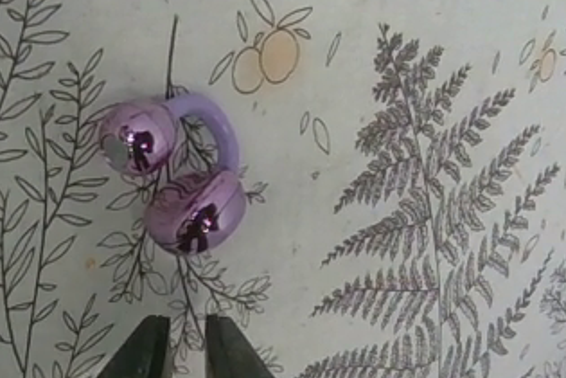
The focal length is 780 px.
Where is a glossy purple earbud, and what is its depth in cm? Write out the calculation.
Position in the image: (196, 211)
Edges: (147, 100), (219, 243)
Size in pixels = sqrt((219 - 147)^2 + (243 - 100)^2) = 160 px
Actual size ≈ 2.9 cm
Depth = focal length * actual size / size in pixels = 780 * 2.9 / 160 = 14.1 cm
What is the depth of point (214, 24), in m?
0.139
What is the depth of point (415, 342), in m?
0.210
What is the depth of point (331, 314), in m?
0.185
